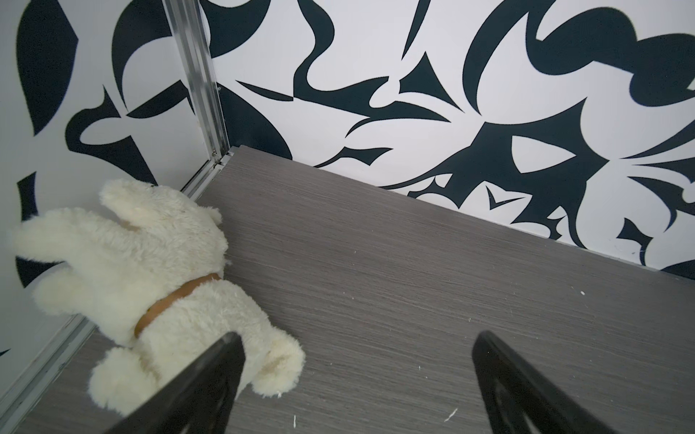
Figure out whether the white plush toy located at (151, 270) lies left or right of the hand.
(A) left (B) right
(A) left
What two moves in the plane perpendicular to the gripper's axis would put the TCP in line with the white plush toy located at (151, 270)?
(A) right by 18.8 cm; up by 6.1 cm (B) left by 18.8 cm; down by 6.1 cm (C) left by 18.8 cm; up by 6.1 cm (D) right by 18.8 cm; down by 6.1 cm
(B) left by 18.8 cm; down by 6.1 cm
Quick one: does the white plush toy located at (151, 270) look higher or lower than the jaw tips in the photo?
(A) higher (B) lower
(A) higher
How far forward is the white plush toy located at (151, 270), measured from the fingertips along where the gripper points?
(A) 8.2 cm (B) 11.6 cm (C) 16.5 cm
(B) 11.6 cm
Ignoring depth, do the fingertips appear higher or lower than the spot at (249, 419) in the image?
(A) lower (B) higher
(B) higher
